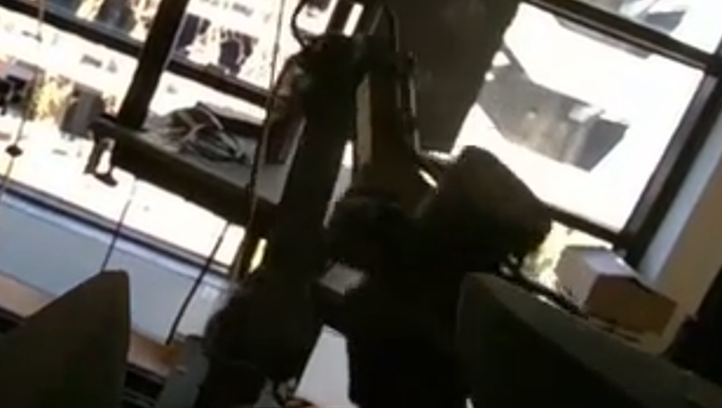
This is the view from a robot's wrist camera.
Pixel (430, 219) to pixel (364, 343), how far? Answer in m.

Between pixel (430, 219) and pixel (364, 343), the distance is 0.08 m.

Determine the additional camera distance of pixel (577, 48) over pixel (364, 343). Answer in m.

The additional distance from the camera to pixel (577, 48), beyond pixel (364, 343), is 3.25 m.

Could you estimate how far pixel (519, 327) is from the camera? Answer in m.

Along the camera's viewing axis, pixel (519, 327) is 0.09 m out.

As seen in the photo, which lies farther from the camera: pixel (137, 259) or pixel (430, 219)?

Of pixel (137, 259) and pixel (430, 219), the one farther from the camera is pixel (137, 259).

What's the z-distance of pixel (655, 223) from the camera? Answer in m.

The depth of pixel (655, 223) is 3.76 m.

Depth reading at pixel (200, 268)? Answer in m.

Pixel (200, 268) sits 3.43 m from the camera.

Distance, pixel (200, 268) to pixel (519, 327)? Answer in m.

The real-world distance between pixel (200, 268) and pixel (519, 327) is approximately 3.44 m.

